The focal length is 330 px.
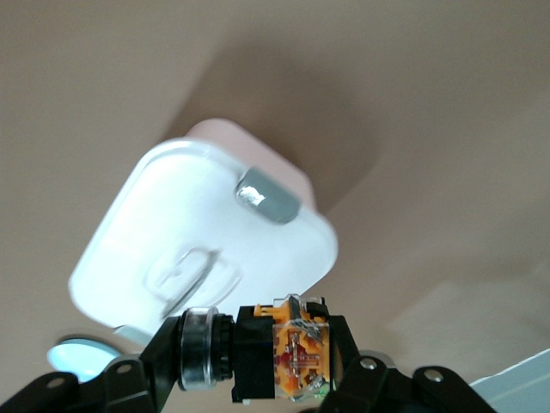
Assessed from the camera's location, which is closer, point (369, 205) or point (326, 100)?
point (326, 100)

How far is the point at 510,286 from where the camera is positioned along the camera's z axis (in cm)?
59.7

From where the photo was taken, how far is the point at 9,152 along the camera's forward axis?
1.599 feet

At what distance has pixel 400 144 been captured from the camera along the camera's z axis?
44.9 cm

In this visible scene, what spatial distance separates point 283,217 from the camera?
328mm

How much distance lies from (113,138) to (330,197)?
0.325 m

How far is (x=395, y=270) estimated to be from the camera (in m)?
0.588

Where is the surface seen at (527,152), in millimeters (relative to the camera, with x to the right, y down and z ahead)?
(339, -74, 446)

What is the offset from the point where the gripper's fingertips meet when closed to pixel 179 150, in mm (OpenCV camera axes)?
(-78, -112, 137)

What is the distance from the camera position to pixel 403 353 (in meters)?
0.735

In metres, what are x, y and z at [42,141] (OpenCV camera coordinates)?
(-0.337, -0.095, 0.473)

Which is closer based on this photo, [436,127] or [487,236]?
[436,127]

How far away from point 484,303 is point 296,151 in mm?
477

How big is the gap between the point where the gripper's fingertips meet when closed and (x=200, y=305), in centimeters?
28.2

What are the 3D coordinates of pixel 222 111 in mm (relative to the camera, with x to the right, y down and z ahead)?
(-72, -126, 436)

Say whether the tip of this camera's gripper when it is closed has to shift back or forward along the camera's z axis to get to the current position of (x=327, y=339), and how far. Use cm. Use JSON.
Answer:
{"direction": "back", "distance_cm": 2.4}

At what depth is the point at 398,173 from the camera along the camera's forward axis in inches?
18.70

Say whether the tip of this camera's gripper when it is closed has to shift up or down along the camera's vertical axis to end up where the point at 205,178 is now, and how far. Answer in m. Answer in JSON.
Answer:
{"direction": "up", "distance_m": 0.087}

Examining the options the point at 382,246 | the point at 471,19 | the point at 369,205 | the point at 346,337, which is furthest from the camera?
the point at 382,246

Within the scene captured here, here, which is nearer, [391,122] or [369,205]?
[391,122]

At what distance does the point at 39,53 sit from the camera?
40.6 centimetres

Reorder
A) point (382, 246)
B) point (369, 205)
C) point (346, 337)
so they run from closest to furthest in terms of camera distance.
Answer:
point (346, 337) < point (369, 205) < point (382, 246)

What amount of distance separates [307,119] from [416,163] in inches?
6.57

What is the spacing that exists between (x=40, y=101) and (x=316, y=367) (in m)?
0.494

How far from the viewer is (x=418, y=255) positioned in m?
0.564

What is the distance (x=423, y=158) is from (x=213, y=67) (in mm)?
304

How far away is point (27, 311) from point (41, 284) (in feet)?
0.392
